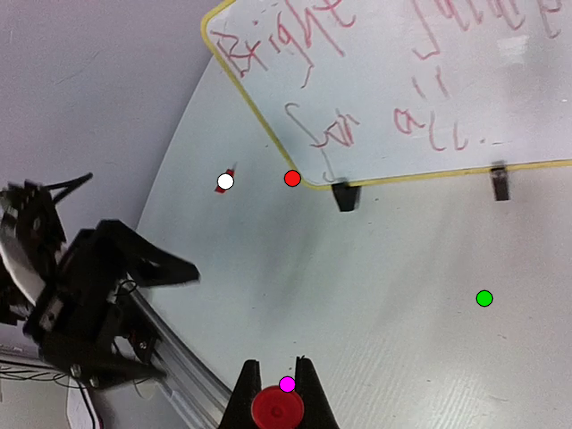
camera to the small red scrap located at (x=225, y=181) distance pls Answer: roughly 0.48m
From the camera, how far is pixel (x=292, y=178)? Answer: roughly 0.39m
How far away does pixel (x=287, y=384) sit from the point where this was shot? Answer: roughly 0.31m
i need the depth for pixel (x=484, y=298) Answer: roughly 0.21m
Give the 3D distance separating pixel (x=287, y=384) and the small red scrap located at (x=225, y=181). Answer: roughly 0.31m
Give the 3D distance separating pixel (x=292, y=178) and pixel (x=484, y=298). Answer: roughly 0.26m
